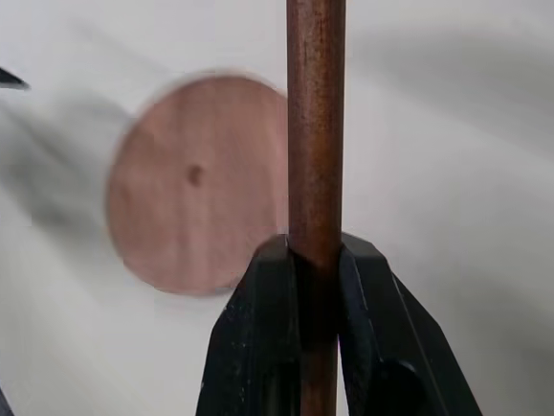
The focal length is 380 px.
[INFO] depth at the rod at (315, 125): 8 cm.
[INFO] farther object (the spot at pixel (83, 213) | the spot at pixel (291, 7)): The spot at pixel (83, 213).
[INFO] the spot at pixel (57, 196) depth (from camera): 28 cm.
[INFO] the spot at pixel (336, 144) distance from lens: 8 cm.
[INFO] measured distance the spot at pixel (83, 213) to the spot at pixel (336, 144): 24 cm.
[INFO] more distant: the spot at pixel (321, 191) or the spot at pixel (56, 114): The spot at pixel (56, 114).
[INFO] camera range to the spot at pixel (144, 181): 24 cm.
